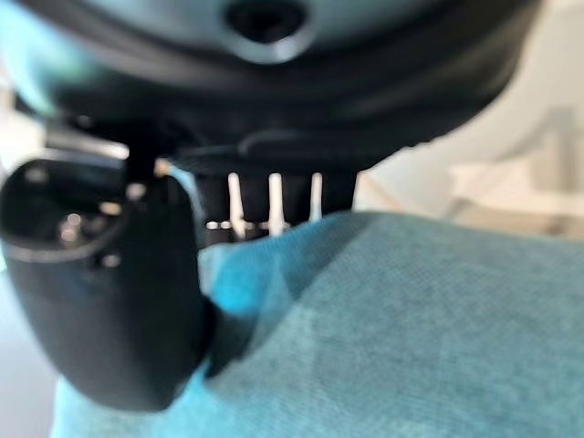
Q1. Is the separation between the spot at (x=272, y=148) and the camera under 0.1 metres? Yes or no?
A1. Yes

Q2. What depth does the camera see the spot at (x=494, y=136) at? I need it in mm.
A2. It's about 184 millimetres away.

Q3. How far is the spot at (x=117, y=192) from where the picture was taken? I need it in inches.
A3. It's 2.4 inches away.

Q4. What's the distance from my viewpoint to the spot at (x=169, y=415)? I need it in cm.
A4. Maybe 8.4 centimetres.

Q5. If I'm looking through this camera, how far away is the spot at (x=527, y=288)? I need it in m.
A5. Close to 0.077 metres.

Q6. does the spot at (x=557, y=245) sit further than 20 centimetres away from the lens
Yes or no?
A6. No

